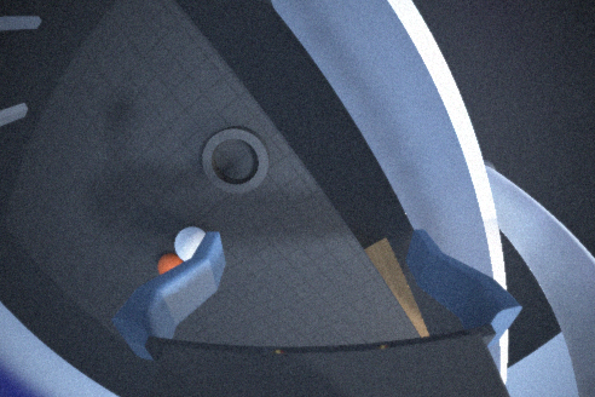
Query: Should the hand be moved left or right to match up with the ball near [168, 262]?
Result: left
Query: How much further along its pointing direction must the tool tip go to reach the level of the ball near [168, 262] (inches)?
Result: 10.2
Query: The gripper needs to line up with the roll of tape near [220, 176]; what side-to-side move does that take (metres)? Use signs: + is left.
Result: 0.137
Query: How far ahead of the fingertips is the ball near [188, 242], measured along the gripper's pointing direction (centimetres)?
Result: 24.5
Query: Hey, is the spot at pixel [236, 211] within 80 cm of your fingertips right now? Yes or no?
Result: yes
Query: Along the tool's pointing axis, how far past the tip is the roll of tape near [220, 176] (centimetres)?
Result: 28.9
